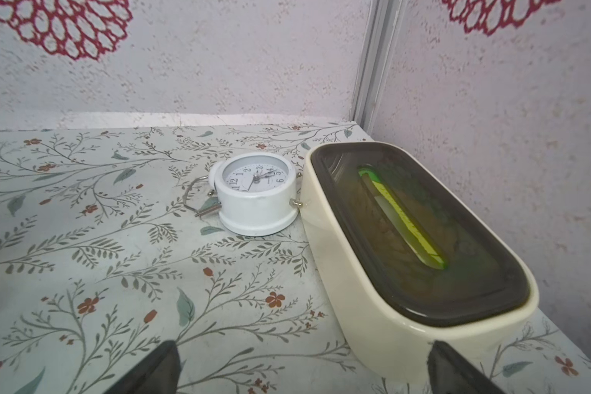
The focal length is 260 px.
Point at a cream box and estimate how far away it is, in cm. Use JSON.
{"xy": [371, 332], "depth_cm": 15.4}
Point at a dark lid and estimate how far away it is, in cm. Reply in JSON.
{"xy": [400, 281], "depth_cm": 15.3}
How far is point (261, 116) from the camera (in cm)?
48.8
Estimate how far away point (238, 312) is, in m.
0.199
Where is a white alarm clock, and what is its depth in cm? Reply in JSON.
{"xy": [254, 193], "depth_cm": 23.2}
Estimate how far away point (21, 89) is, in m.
0.363
